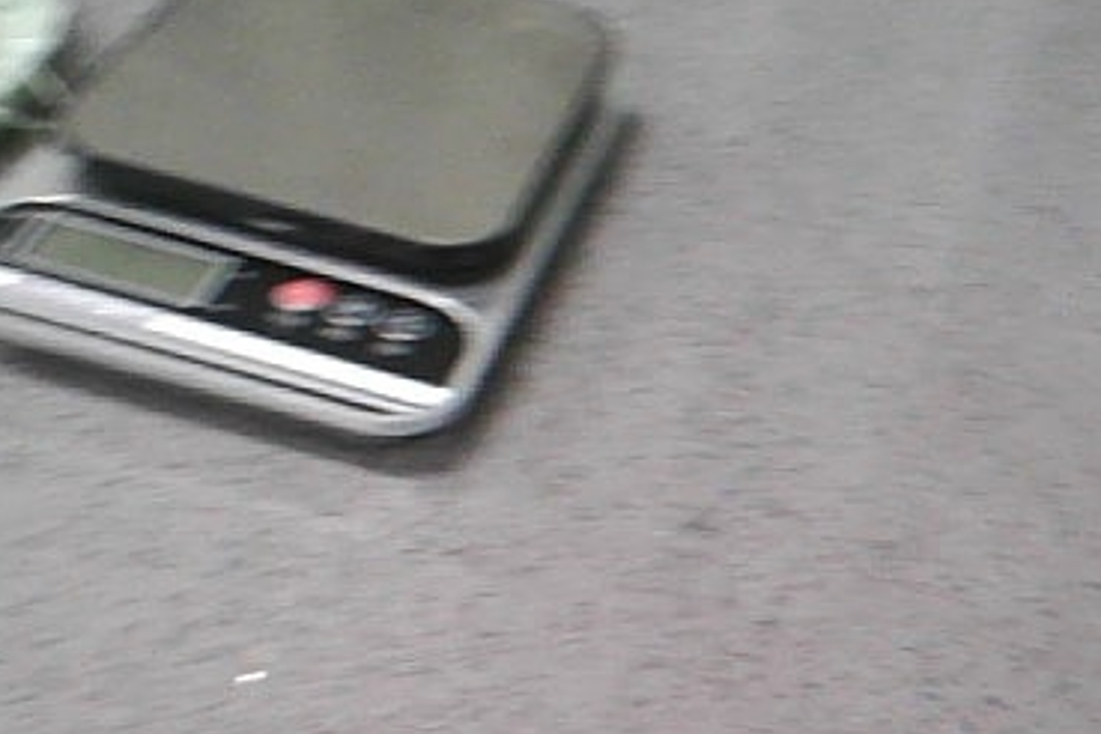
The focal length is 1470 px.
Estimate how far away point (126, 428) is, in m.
0.388
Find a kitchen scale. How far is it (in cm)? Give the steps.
Pixel: (302, 201)
Edge pixels: (63, 113), (559, 246)
Span in the image = √((559 − 63)² + (246 − 113)²) = 514 px
Actual span ≈ 14.5 cm
Distance from the camera = focal length × actual span / span in the image = 1470 × 14.5 / 514 = 41.5 cm
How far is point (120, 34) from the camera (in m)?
0.520
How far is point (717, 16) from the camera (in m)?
0.585
